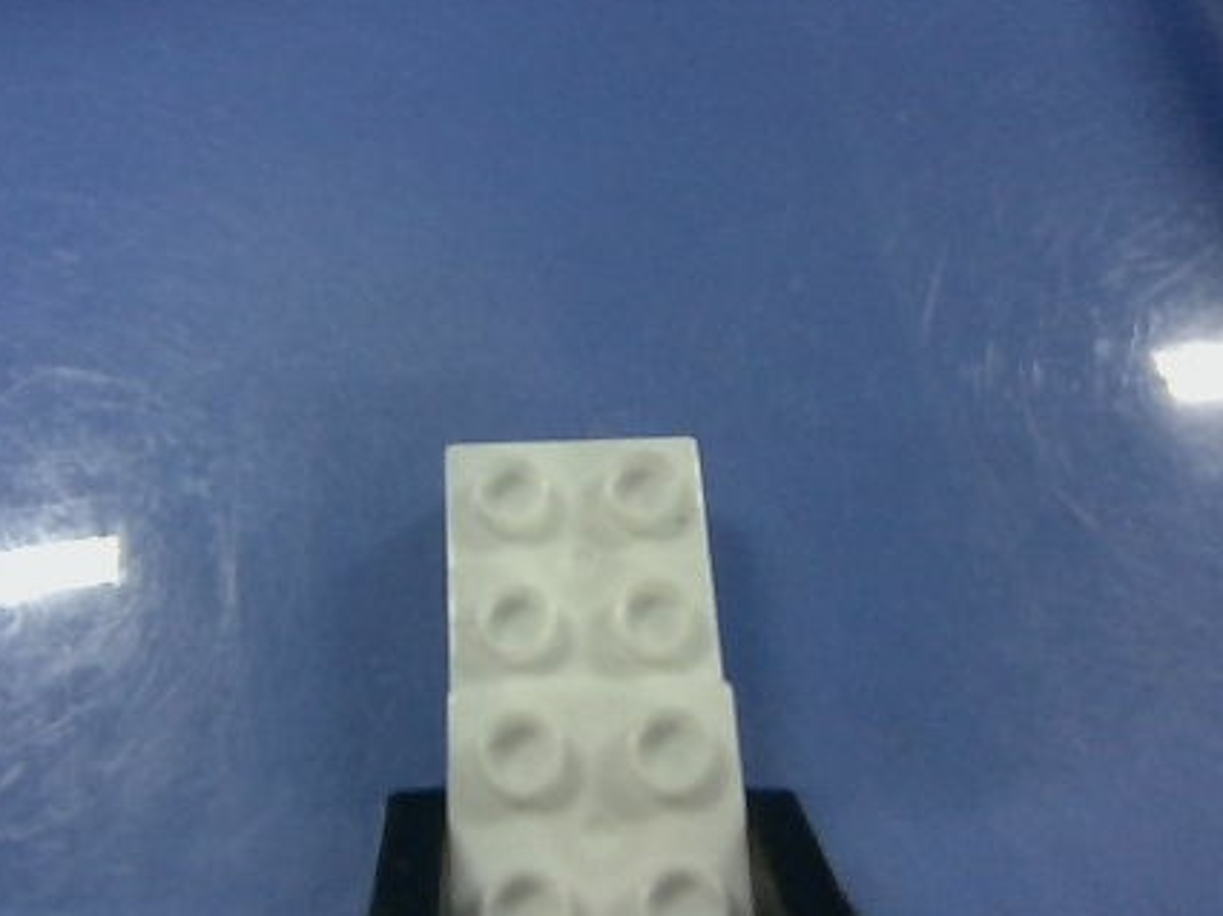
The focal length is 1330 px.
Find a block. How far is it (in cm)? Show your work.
Location: (598, 860)
Opposite edges: (450, 723), (734, 716)
Size in pixels = sqrt((734 - 450)^2 + (723 - 716)^2) = 284 px
Real size: about 3.2 cm
Distance = focal length * real size / size in pixels = 1330 * 3.2 / 284 = 15.0 cm
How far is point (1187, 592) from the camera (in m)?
0.178
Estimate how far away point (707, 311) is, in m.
0.198
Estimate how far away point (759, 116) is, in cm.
21.4
